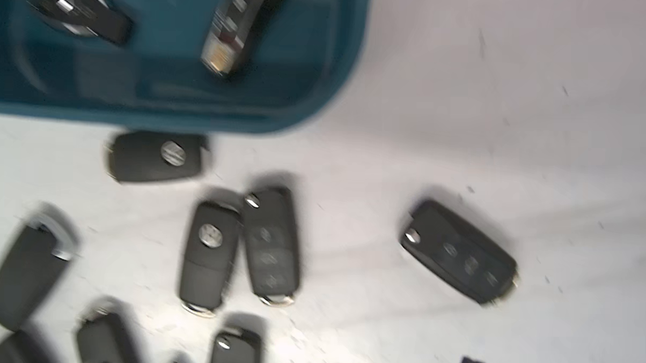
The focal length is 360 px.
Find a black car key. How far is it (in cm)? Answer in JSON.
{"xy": [455, 250], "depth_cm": 20.5}
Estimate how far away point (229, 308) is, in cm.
24.1
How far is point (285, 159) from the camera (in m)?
0.23
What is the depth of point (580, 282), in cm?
21.2
